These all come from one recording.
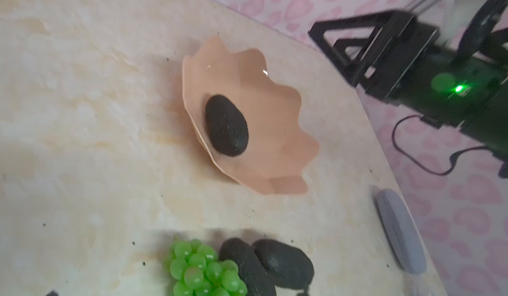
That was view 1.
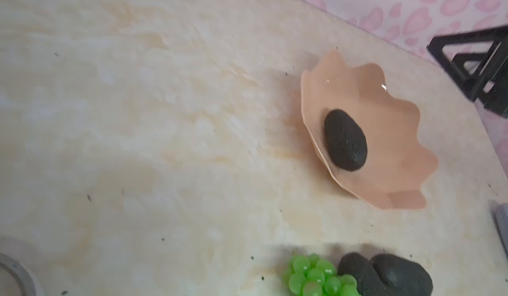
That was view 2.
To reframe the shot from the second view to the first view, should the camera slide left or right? right
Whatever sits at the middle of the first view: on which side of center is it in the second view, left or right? right
